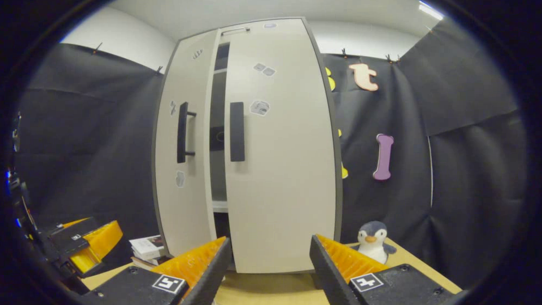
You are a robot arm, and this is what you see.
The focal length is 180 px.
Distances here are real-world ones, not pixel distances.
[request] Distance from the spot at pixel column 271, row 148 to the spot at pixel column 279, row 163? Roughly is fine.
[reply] 0.04 m.
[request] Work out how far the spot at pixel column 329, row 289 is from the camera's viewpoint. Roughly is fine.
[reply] 0.07 m.
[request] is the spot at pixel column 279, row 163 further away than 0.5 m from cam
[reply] Nope.
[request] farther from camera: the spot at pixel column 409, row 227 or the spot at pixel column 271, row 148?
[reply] The spot at pixel column 409, row 227.
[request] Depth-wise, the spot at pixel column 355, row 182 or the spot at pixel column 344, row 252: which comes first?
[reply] The spot at pixel column 344, row 252.
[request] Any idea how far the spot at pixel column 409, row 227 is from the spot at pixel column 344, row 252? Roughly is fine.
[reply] 1.20 m.
